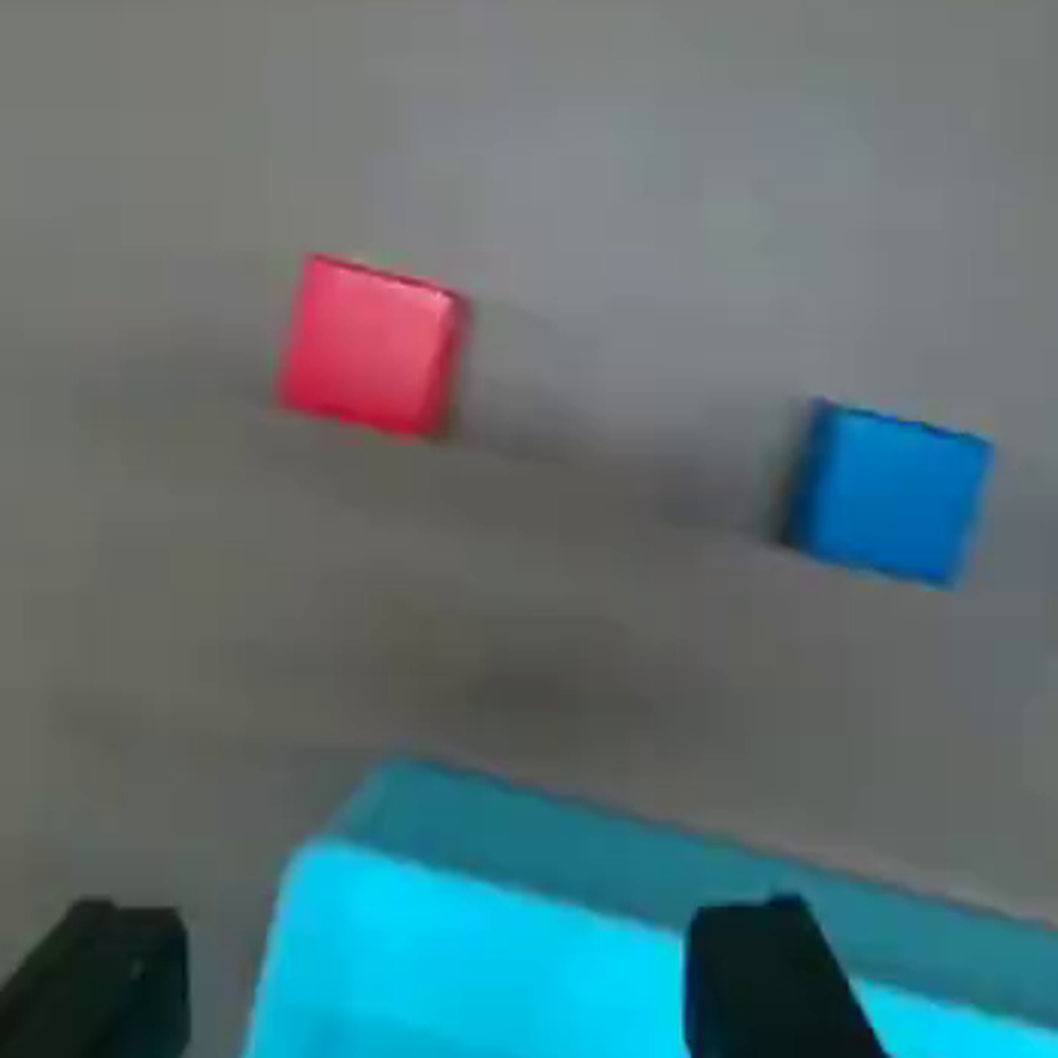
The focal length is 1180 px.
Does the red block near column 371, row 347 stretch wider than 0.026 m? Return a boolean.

true

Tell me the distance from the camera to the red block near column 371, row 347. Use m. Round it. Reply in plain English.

Looking through the camera, the red block near column 371, row 347 is about 0.38 m away.

